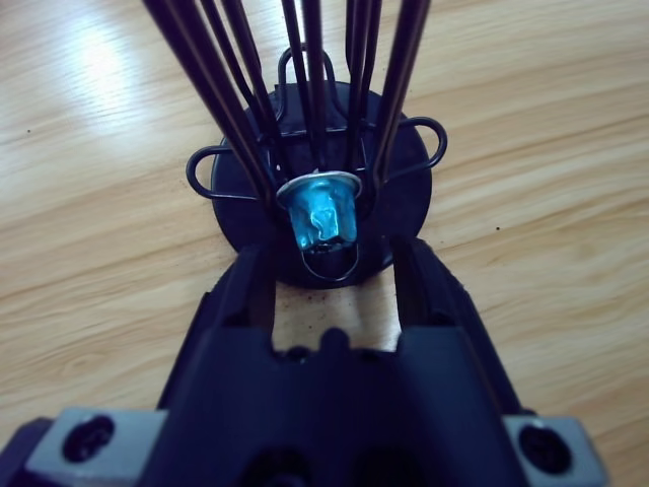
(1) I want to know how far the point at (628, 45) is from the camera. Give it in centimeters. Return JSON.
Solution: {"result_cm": 17.6}
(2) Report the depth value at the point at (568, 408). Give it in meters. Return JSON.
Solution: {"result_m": 0.136}
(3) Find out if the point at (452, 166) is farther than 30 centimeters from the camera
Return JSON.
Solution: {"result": false}
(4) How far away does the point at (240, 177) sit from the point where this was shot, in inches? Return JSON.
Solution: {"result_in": 5.9}
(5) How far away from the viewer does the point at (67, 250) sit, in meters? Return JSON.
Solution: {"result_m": 0.153}
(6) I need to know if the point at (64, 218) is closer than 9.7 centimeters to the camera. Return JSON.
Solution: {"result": false}
